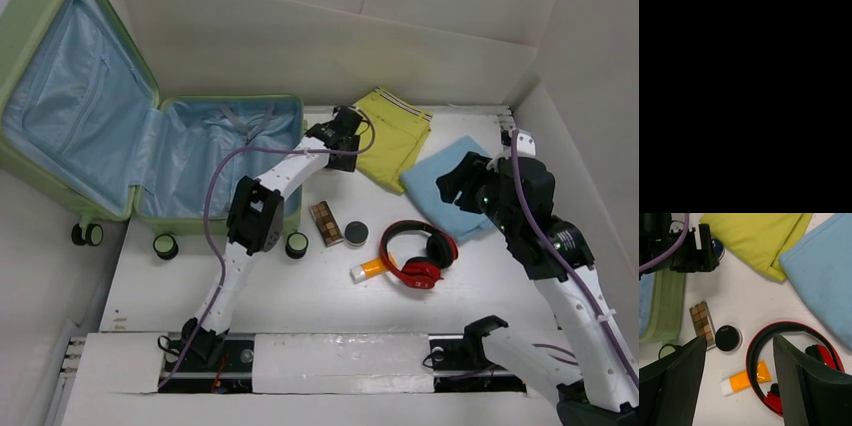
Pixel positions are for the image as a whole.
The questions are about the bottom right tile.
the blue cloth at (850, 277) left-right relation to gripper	Right
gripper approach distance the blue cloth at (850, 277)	21.7 cm
